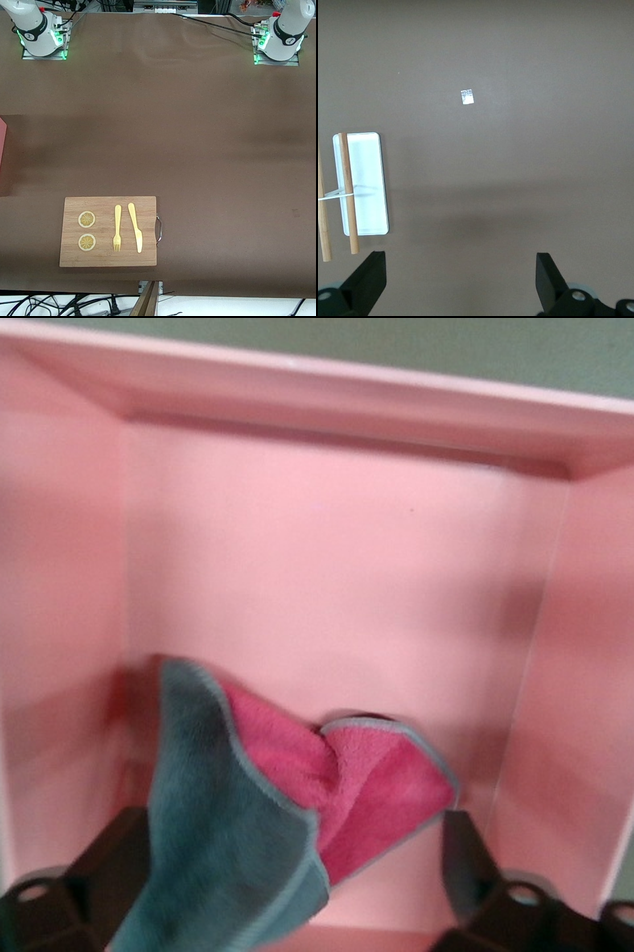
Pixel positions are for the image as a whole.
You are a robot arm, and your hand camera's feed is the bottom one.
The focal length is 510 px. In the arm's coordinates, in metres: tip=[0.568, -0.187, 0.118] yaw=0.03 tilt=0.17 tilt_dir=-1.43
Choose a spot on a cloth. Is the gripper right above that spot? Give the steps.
Cloth: at (254, 810)
Going straight down, the gripper lands at: (308, 684)
Error right in the image ≈ -0.028 m
Error up in the image ≈ -0.053 m
Image right, in the arm's axes = (cos(yaw), sin(yaw)) = (cos(0.03), sin(0.03)) = (1.000, 0.030)
Image up, in the arm's axes = (-sin(yaw), cos(yaw)) = (-0.030, 1.000)
Move = error right × image right + error up × image up = -0.028 × (1.000, 0.030) + (-0.053) × (-0.030, 1.000) = (-0.026, -0.054) m
New position = tip + move = (0.568, -0.187) + (-0.026, -0.054) = (0.542, -0.241) m
Length of the move = √((-0.026)² + (-0.054)²) = 0.060 m
Lined up (within 0.02 m)? 0.060 ≥ 0.02, so no
